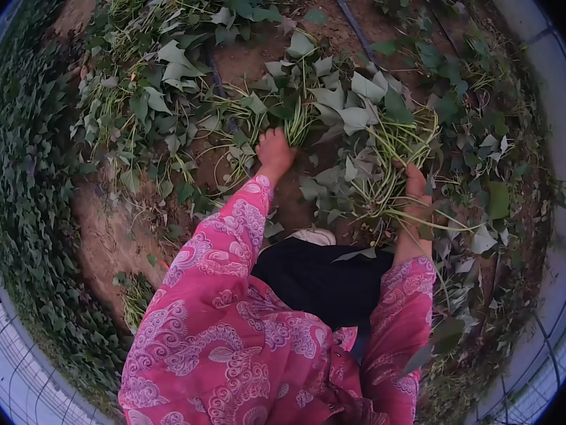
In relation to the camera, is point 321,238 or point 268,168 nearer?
point 268,168

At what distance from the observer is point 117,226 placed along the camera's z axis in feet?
2.465

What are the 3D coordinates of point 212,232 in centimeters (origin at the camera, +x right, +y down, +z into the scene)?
(-10.0, 2.8, 29.6)

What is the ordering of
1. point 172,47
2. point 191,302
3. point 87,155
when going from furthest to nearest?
point 87,155 → point 172,47 → point 191,302

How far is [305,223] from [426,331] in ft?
1.473

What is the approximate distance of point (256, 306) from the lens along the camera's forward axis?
34.6 cm

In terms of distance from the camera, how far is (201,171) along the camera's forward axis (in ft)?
1.954

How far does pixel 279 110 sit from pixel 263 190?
23.8 cm

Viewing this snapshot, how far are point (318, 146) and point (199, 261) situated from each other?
468mm

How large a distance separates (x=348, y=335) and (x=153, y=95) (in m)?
0.779

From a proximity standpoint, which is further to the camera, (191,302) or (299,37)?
(299,37)

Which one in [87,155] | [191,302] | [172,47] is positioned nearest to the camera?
[191,302]

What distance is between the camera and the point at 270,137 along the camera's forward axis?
491mm

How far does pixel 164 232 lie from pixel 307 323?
1.530 ft

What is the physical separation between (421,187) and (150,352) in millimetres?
383

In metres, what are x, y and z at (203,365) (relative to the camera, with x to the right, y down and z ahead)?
(-0.053, 0.105, 0.115)

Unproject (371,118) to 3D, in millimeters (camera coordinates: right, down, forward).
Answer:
(158, -165, 337)

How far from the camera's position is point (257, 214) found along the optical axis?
36.4cm

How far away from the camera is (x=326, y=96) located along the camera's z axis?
38.9 centimetres

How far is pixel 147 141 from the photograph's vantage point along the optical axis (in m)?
0.516

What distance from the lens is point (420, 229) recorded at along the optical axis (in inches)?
10.95

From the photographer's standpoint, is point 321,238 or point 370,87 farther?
point 321,238

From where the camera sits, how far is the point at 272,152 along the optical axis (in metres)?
0.468
